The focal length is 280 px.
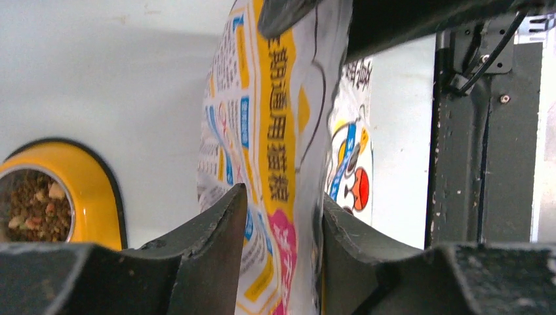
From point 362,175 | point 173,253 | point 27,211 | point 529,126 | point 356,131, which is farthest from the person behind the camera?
point 27,211

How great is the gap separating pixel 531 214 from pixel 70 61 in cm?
67.0

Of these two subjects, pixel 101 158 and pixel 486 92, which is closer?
pixel 486 92

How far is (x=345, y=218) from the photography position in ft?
0.320

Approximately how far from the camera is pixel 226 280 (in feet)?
0.321

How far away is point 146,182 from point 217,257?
370 mm

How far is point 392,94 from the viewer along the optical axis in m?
0.369

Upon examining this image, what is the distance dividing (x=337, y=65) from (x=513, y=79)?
0.369 metres

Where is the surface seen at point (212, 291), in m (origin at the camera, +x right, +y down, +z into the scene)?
(-0.019, 0.037, 0.079)

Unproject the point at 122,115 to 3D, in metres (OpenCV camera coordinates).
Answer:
(-0.230, -0.063, 0.410)

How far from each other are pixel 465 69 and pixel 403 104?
0.275 ft

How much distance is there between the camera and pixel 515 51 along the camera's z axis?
13.73 inches

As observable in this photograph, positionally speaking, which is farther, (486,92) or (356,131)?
(486,92)

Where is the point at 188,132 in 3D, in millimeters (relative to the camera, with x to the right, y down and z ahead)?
(-130, -37, 400)

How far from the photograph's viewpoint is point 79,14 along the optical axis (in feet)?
1.349

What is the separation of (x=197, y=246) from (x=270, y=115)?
0.094 m

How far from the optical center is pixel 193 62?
15.56 inches

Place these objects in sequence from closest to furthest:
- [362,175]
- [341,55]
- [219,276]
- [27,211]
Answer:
[219,276], [341,55], [362,175], [27,211]

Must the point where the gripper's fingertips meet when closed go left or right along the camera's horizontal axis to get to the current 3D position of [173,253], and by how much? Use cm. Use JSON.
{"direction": "left", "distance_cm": 2.2}

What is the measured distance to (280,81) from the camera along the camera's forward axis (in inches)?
5.63

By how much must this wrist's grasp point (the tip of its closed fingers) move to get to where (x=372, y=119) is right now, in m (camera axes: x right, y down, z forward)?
(0.125, -0.069, 0.224)

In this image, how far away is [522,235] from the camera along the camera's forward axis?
1.168 ft

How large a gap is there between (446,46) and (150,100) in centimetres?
40.8

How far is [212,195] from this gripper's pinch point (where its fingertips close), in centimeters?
13.5

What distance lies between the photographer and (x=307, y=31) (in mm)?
125

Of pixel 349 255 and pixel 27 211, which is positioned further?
pixel 27 211

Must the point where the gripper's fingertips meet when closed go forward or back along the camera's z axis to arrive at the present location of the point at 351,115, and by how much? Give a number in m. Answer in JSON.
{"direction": "forward", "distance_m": 0.043}
